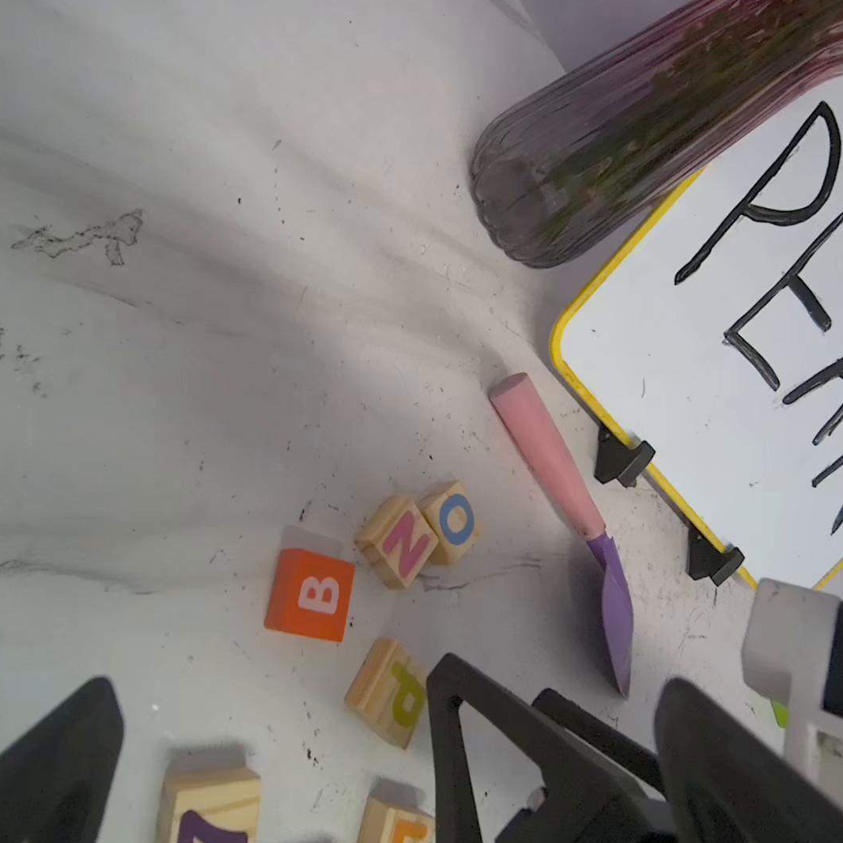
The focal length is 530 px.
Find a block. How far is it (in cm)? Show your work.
Location: (209, 804)
Edge pixels: (157, 823), (256, 834)
Size in the image = √((256 − 157)² + (834 − 823)²) = 100 px
Real size ≈ 3.3 cm
Depth = focal length × real size ÷ size in the image = 530 × 3.3 ÷ 100 = 17.5 cm
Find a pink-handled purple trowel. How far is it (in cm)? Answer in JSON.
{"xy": [515, 399], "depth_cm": 31.0}
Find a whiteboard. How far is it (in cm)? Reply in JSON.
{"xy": [726, 366], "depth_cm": 36.9}
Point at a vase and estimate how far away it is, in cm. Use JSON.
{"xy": [837, 7], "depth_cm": 22.3}
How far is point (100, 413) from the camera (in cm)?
19.3
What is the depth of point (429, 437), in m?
0.290
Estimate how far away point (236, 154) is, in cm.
25.1
